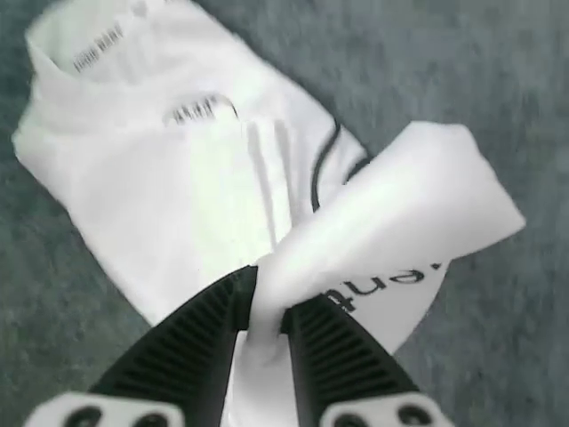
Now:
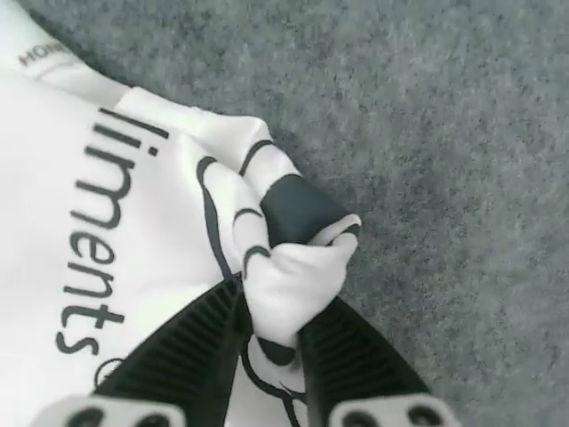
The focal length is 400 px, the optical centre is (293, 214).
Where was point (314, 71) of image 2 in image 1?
[451, 38]
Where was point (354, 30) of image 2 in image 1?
out of view
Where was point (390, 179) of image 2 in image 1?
[538, 96]
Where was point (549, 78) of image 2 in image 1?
out of view
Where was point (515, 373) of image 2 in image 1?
out of view
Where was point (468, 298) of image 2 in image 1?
out of view
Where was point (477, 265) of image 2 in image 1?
out of view
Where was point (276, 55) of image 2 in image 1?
[420, 39]
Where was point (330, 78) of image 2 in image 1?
[465, 38]
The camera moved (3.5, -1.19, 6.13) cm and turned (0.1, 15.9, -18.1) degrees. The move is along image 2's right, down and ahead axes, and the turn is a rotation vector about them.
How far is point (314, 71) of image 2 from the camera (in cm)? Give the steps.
Same point in image 1: (451, 38)
Lens distortion: small
Corrected for the turn = (451, 38) rotated by (-0.1, -15.9, 18.1) degrees = (376, 90)
Shift in x = 376 - 314 = 62 px
Pixels from centre = 376 - 293 = 83 px
Depth = (focal length * move right - pixels from centre * move ahead) / shift = (400 * 3.5 - 83 * 6.13) / 62 = (1400 - 508.79) / 62 = 891.21 / 62 = 14.4 cm
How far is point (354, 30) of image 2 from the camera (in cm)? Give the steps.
Same point in image 1: out of view, so can't triangulate
Estimated depth: about 14.8 cm
